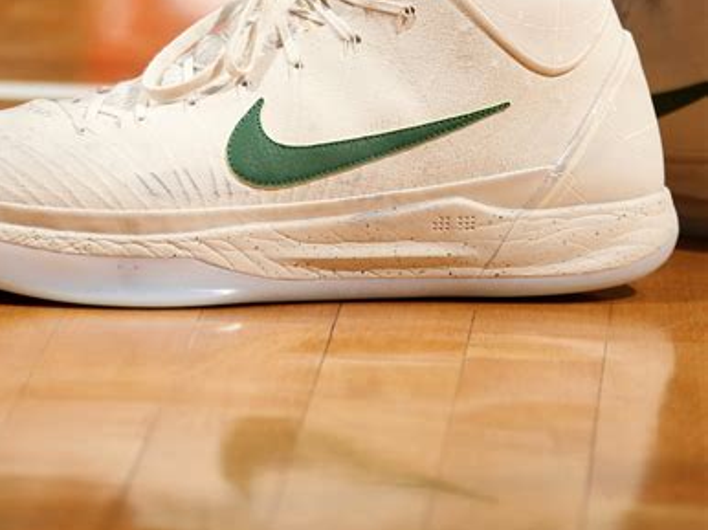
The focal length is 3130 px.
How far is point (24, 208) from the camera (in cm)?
118.9
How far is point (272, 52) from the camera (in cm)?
120.1
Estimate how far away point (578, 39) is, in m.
1.19
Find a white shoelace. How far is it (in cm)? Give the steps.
Pixel: (243, 37)
Edges: (81, 121), (400, 4)
Size in the image = sqrt((400 - 81)**2 + (121 - 4)**2) = 340 px
True size ~ 13.1 cm
Distance = focal length * true size / size in the image = 3130 * 13.1 / 340 = 120.6 cm
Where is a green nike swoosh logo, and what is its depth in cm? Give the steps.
Pixel: (327, 154)
Edges: (228, 162), (507, 107)
Size in the image = sqrt((507 - 228)**2 + (162 - 107)**2) = 284 px
True size ~ 10.8 cm
Distance = focal length * true size / size in the image = 3130 * 10.8 / 284 = 119.0 cm
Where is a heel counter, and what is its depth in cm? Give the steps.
Pixel: (615, 142)
Edges: (595, 202), (631, 37)
Size in the image = sqrt((631 - 595)**2 + (202 - 37)**2) = 169 px
True size ~ 6.5 cm
Distance = focal length * true size / size in the image = 3130 * 6.5 / 169 = 120.4 cm
